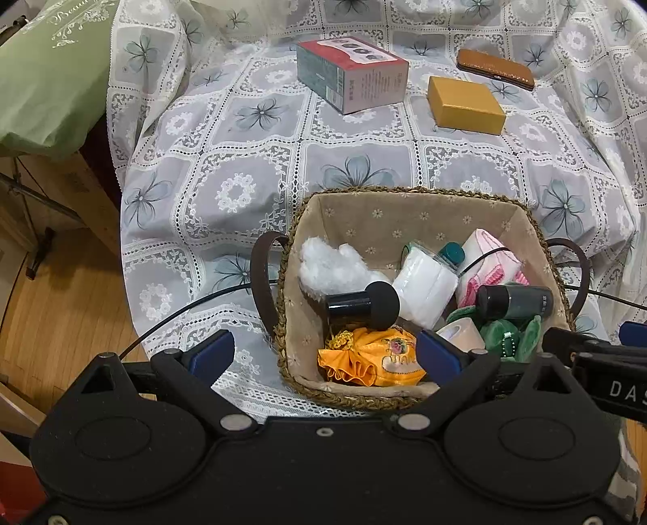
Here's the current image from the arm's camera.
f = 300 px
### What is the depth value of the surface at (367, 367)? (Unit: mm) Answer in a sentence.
It's 206 millimetres away.

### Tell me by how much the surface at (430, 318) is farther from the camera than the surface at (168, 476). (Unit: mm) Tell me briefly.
213 millimetres.

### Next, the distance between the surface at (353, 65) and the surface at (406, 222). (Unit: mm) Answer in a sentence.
It's about 194 millimetres.

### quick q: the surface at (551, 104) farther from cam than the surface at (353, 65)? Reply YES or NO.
YES

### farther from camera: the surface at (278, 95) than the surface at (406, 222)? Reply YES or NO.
YES

